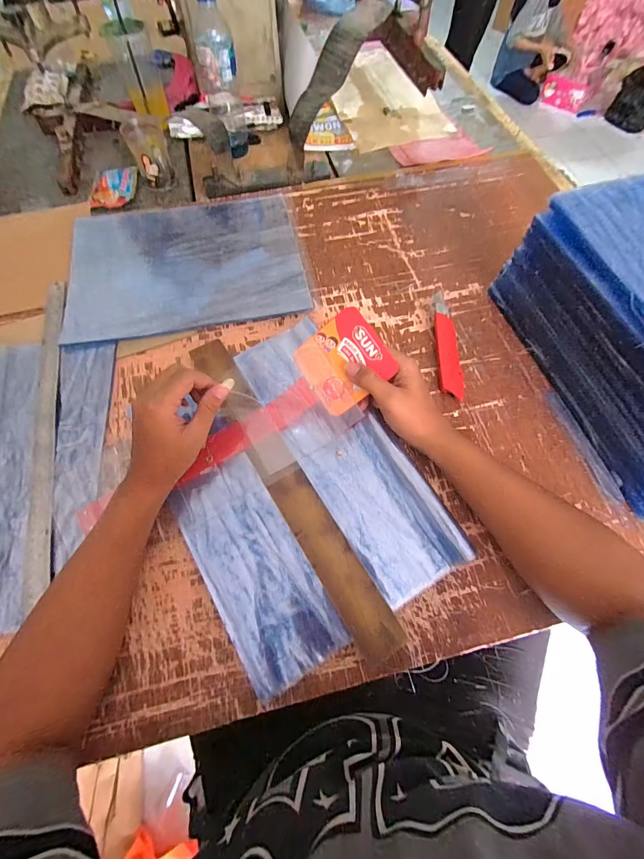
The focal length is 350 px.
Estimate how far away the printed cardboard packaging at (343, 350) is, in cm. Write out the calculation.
Endpoints: (310, 386), (378, 335)
Physical size ≈ 10.3 cm
Size in the image = √((378 - 310)² + (386 - 335)²) = 85 px
Distance = focal length × physical size / size in the image = 350 × 10.3 / 85 = 42.4 cm
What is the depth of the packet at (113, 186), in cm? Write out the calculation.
Endpoints: (91, 189), (137, 189)
Physical size ≈ 8.6 cm
Size in the image = 137 - 91 = 46 px
Distance = focal length × physical size / size in the image = 350 × 8.6 / 46 = 65.4 cm
